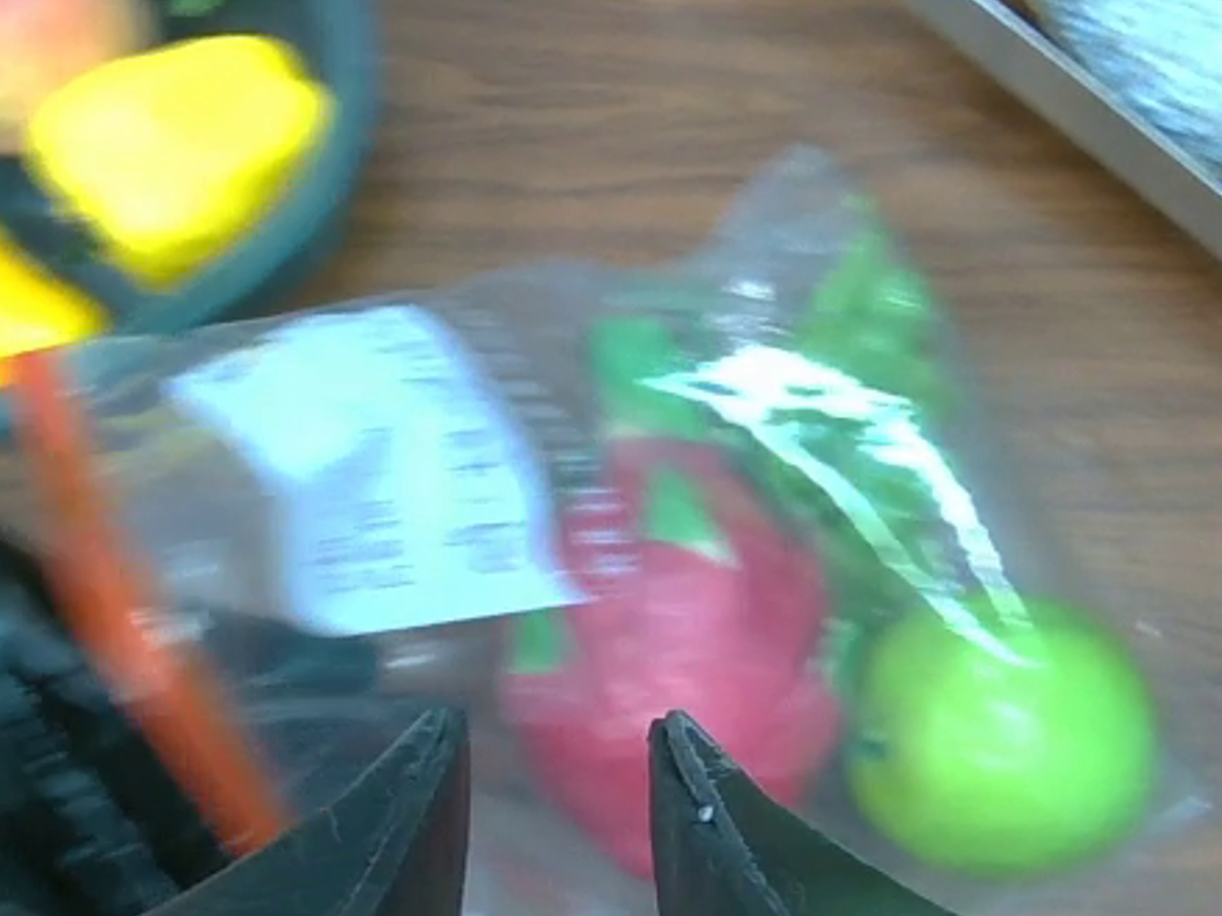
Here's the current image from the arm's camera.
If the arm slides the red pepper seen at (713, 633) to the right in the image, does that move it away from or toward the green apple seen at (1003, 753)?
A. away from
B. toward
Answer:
B
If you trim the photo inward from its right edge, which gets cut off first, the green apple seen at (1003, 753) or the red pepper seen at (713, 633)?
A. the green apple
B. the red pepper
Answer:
A
